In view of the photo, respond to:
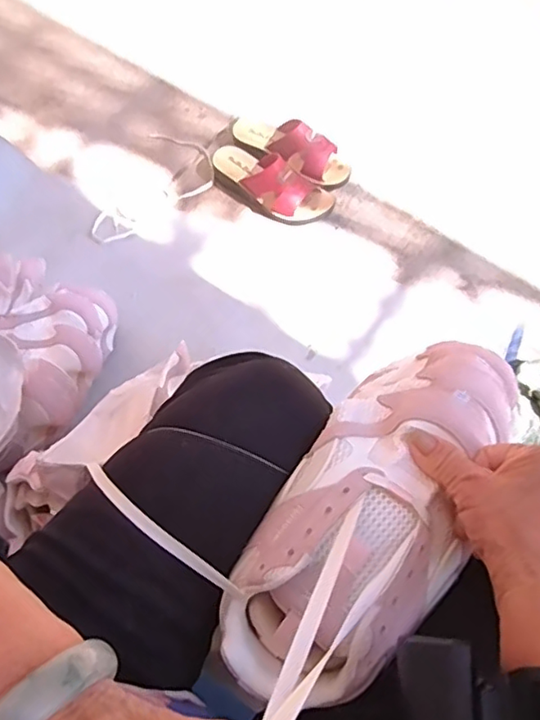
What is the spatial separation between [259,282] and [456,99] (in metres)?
0.754

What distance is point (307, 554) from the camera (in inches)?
12.77

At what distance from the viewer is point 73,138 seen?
3.624 ft

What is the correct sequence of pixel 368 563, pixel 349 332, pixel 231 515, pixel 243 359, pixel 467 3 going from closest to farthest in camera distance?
1. pixel 368 563
2. pixel 231 515
3. pixel 243 359
4. pixel 349 332
5. pixel 467 3

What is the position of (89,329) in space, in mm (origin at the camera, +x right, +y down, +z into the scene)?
(-262, -41, 822)

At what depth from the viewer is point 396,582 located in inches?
12.75

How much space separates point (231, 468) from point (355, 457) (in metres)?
0.077

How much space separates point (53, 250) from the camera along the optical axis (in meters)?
0.977

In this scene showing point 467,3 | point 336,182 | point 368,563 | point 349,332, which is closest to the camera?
point 368,563

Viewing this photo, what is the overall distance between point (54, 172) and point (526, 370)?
876 mm

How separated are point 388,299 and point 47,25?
92.7 cm

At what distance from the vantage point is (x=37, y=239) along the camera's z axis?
3.229ft

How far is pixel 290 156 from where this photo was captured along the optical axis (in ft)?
3.386

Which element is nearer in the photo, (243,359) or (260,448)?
(260,448)

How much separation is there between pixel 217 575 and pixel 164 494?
6.1 centimetres

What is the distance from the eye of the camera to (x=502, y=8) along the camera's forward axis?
1.386 metres

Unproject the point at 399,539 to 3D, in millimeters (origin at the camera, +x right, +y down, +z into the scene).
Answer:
(73, 104, 333)

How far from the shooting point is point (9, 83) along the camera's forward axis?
45.31 inches

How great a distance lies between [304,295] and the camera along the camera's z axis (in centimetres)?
96.8

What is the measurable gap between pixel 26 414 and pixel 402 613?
56.3 centimetres

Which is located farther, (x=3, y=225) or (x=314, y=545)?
(x=3, y=225)

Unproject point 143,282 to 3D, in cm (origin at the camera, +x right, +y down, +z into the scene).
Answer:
(-21.3, -12.6, 96.6)

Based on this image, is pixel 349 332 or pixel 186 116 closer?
pixel 349 332
